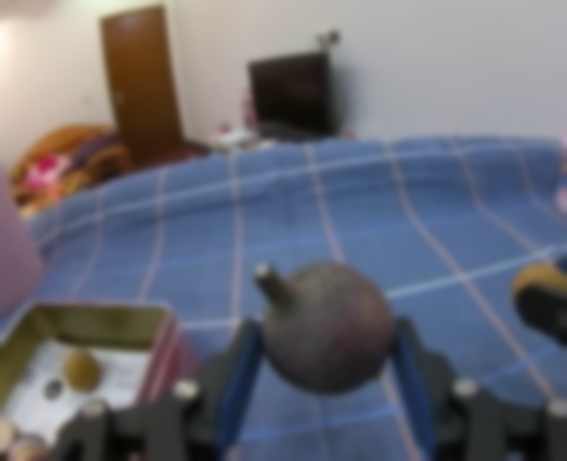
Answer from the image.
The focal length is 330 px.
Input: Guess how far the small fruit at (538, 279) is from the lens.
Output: 9.8cm from the camera.
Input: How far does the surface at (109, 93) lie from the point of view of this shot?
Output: It's about 341.4cm away.
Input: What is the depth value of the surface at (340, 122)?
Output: The camera is 162.8cm from the surface at (340, 122).
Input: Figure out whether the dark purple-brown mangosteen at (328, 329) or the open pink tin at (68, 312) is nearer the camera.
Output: Should be the dark purple-brown mangosteen.
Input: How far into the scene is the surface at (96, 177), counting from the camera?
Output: Depth: 265.1cm.
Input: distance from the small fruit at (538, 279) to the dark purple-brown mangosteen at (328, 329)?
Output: My estimate is 8.7cm.
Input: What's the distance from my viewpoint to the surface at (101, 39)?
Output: Approximately 307.2cm.
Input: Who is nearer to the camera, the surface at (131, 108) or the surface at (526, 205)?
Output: Should be the surface at (526, 205).
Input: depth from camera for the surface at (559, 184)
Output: Around 29.4cm.
